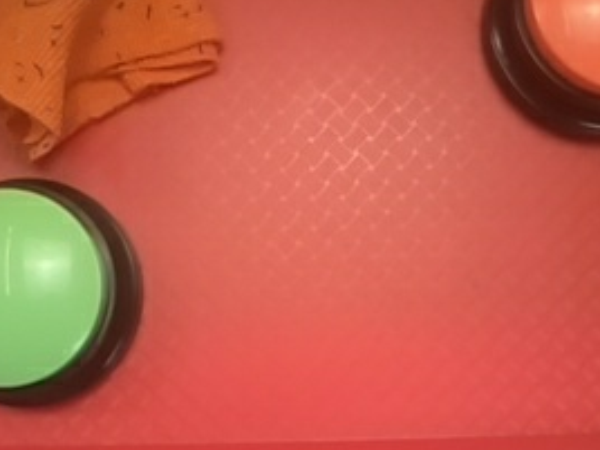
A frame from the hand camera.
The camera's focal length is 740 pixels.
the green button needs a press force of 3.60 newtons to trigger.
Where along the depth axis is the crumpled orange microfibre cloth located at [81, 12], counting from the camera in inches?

approx. 11.3 in

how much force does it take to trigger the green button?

3.60 newtons

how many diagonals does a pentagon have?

five diagonals

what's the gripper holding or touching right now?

no gripper can be seen in the photo, and nothing looks like it's being held.

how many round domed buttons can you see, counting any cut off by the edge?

there are two round domed buttons.

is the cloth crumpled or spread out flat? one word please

crumpled

